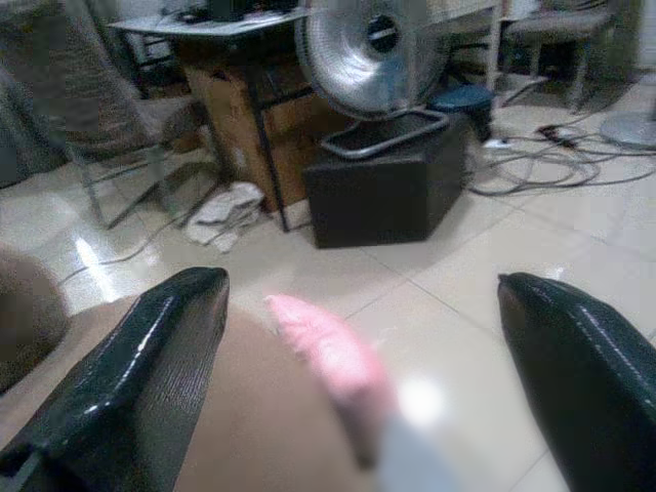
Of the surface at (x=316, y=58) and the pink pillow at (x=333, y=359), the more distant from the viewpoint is the surface at (x=316, y=58).
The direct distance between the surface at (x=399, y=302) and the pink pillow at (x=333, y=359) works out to 53.9 centimeters.
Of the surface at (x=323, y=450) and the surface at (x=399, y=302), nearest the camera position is the surface at (x=323, y=450).
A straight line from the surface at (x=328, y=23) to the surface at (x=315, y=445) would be 101.2 centimeters long.
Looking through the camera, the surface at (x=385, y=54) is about 113.0 centimeters away.
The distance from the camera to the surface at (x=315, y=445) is 49.9 centimeters.
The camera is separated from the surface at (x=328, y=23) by 109.2 centimeters.
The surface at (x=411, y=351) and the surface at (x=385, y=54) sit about 78.3 centimeters from each other.
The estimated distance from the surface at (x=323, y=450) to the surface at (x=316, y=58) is 95.6 centimeters.
